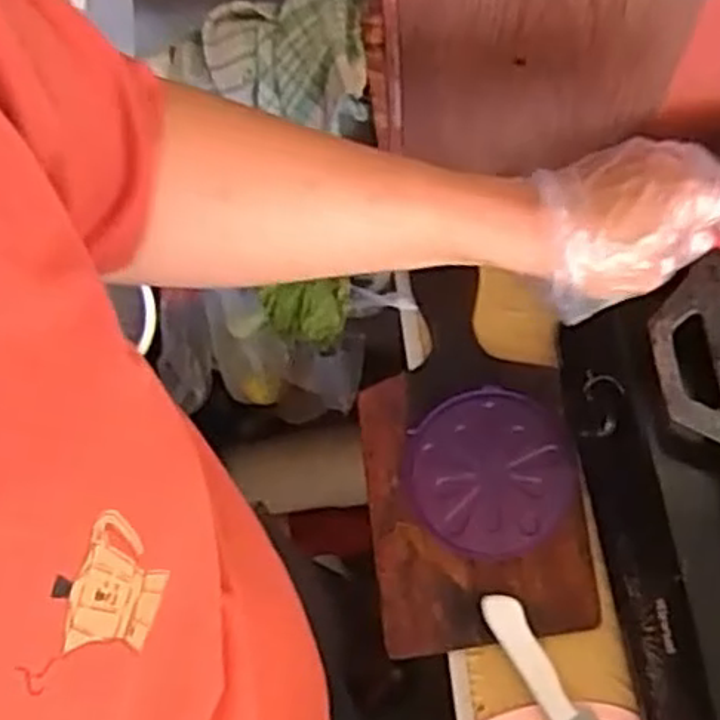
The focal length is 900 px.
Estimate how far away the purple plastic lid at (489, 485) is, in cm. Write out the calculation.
Edges: (491, 385), (491, 564)
Actual span ≈ 14.9 cm
Span in pixels = 564 − 385 = 179 px
Depth = focal length × actual span / span in pixels = 900 × 14.9 / 179 = 74.9 cm
